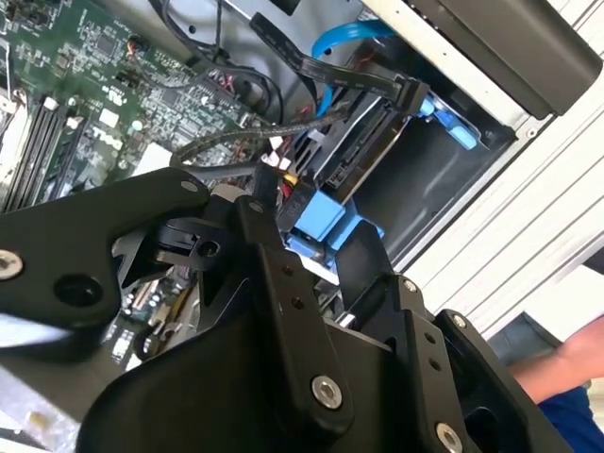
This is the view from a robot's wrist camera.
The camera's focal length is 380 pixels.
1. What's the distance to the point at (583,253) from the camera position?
~42.5 cm
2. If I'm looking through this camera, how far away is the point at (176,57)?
~30.2 cm
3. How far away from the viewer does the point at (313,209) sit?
~21.2 cm
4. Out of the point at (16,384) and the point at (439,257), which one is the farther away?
the point at (439,257)
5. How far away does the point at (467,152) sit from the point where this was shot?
~21.9 cm
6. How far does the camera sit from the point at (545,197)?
~38.7 cm
